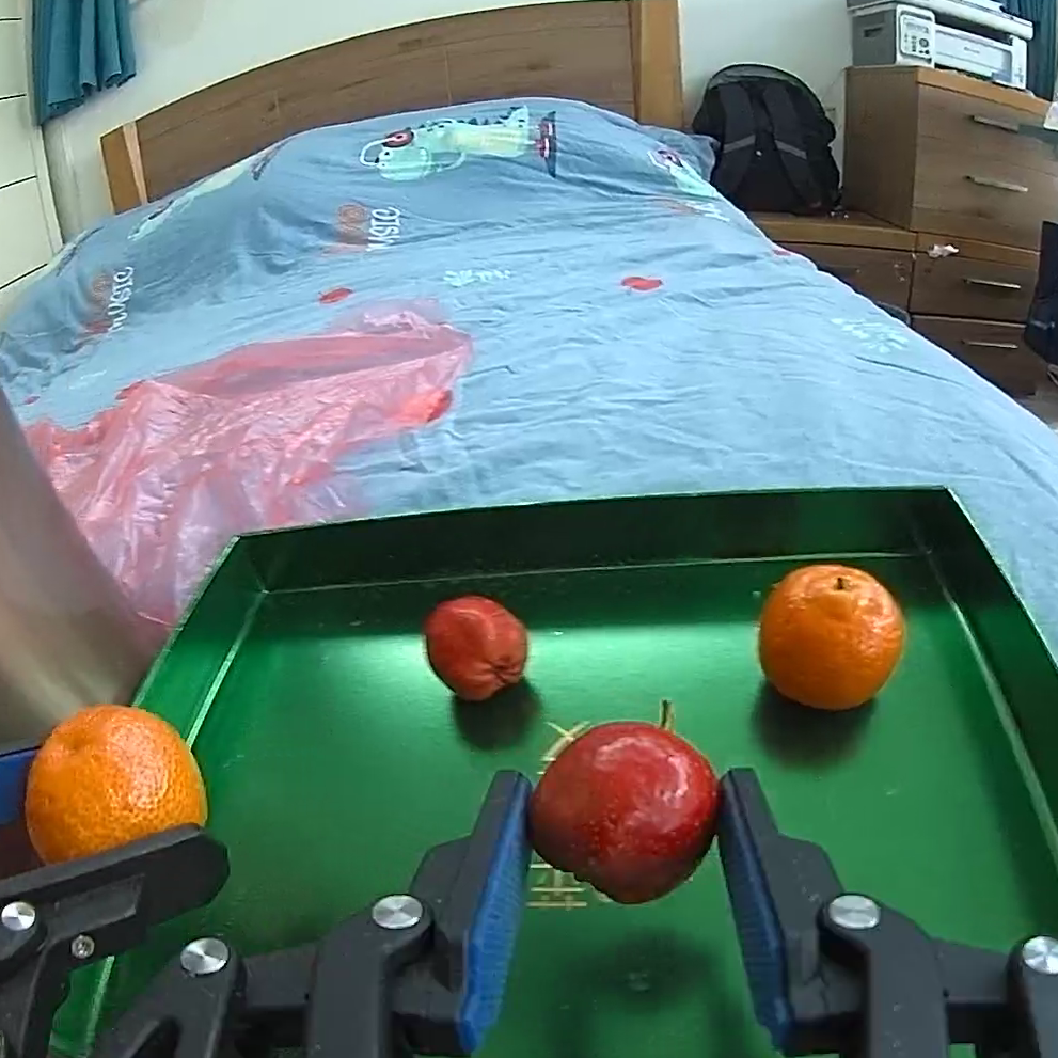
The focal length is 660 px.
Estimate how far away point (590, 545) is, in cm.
25.3
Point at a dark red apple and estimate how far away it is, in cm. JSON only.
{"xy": [620, 814], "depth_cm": 10.4}
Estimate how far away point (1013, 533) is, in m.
0.250
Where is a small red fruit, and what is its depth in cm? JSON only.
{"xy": [478, 645], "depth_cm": 19.8}
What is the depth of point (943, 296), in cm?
131.2
